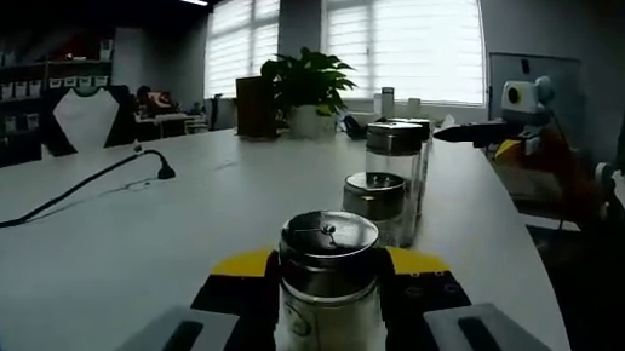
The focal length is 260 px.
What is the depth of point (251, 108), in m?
1.014
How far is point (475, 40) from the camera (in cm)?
195.7
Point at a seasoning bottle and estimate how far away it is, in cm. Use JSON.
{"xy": [373, 195], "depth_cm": 16.3}
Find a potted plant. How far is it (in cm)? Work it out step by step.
Pixel: (308, 81)
Endpoints: (275, 105), (346, 75)
Span in pixels = sqrt((346 - 275)^2 + (105 - 75)^2) = 77 px
Physical span: about 30.9 cm
Distance from the camera = focal length * physical span / span in pixels = 260 * 30.9 / 77 = 104.3 cm
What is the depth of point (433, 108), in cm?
220.2
